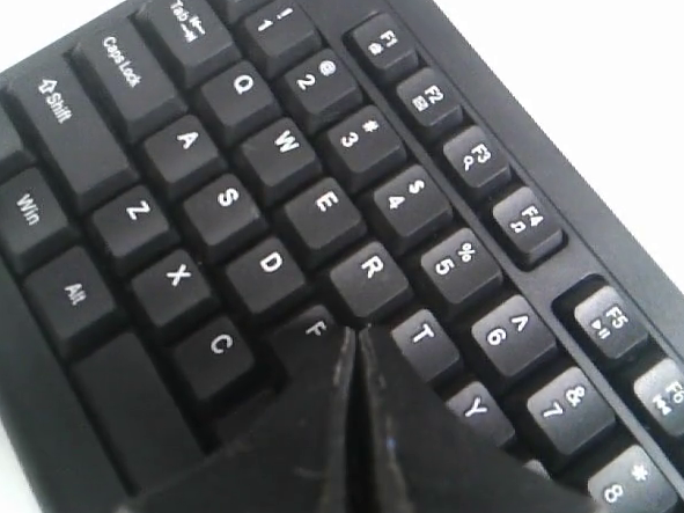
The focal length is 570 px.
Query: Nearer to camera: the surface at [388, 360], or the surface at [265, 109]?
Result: surface at [388, 360]
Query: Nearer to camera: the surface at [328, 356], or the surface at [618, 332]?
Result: surface at [328, 356]
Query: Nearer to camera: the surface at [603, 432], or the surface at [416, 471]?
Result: surface at [416, 471]
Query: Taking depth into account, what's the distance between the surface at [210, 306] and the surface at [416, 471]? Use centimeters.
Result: 7.7
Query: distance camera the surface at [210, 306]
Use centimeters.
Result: 12.9
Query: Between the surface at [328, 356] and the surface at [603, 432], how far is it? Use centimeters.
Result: 6.3
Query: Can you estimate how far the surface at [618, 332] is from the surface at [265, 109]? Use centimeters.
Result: 9.5
